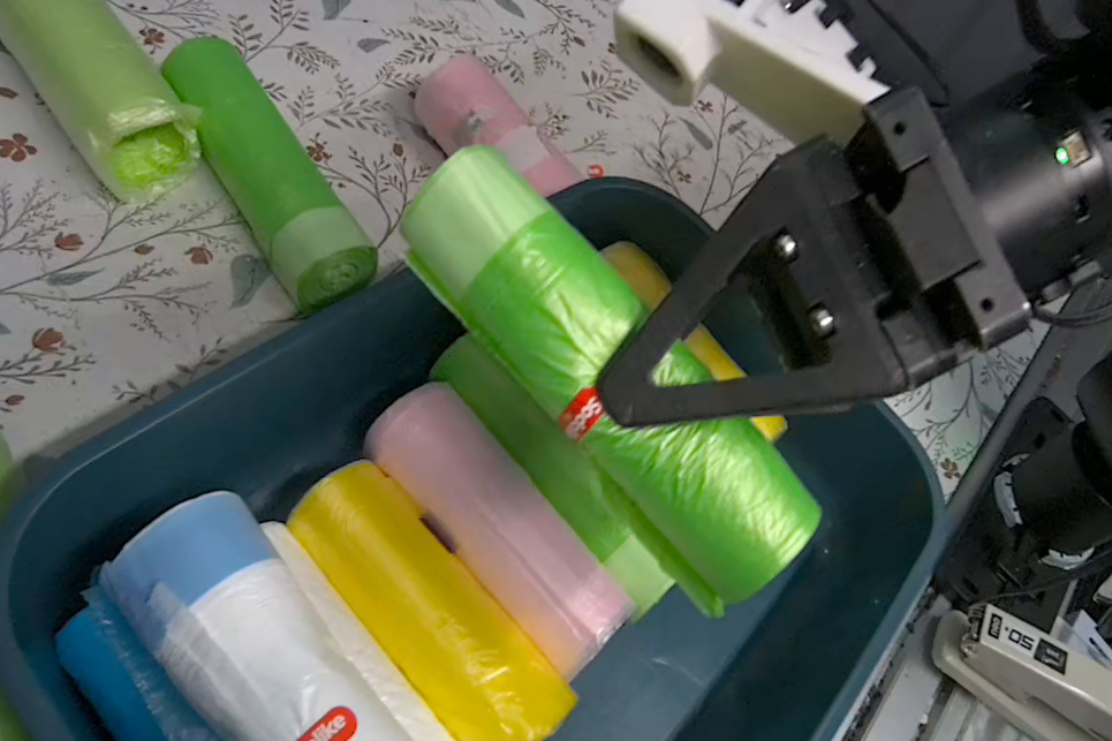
What's the minimum gripper opening that fits around the pink roll near (500, 514)?
Answer:
About 4.0 centimetres, judging by the image.
What's the depth to the blue roll near (146, 707)?
Answer:
The camera is 24.5 centimetres from the blue roll near (146, 707).
How big is the pink roll near (500, 514) along its longest side?
Answer:
It measures roughly 12.6 centimetres.
